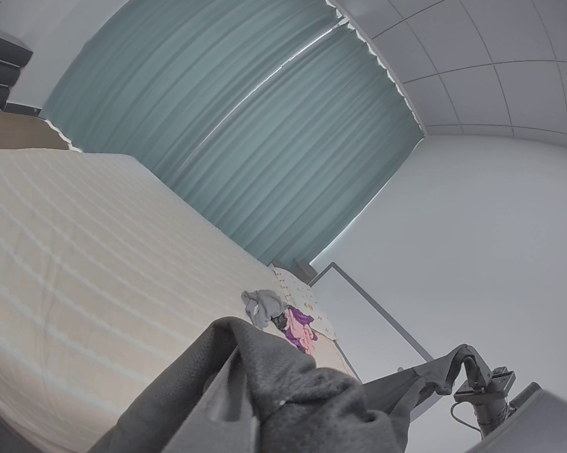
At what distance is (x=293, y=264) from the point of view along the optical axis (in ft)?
7.551

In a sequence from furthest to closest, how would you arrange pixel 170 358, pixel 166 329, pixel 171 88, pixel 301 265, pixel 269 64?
pixel 301 265 > pixel 269 64 > pixel 171 88 > pixel 166 329 > pixel 170 358

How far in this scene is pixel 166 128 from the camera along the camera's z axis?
151.5cm

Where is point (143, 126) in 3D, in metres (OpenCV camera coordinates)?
(-1.210, -0.915, 1.444)

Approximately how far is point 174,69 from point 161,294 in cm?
190.5

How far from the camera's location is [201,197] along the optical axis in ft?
5.874

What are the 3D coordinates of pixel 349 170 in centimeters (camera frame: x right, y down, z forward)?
(71.2, -60.3, 213.2)

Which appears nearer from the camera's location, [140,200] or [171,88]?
[140,200]

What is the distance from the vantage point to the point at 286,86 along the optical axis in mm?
1690

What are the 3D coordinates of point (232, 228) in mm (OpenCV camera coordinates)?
(-505, 14, 1963)

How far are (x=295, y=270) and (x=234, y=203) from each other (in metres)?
1.002

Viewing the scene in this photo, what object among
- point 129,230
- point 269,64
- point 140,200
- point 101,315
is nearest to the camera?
point 101,315

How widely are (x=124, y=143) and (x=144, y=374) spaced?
6.366ft

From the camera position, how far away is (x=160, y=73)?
1344 mm

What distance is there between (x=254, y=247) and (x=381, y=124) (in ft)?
6.521

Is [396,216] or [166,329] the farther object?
[396,216]

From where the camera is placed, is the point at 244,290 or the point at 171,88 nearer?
the point at 244,290

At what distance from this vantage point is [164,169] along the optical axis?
1.611 m

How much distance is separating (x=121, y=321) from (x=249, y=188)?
5.467ft

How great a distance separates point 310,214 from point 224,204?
0.893 meters

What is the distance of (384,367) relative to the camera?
1.019 metres

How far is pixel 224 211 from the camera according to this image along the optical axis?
1.893 metres

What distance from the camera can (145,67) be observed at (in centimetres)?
127.7
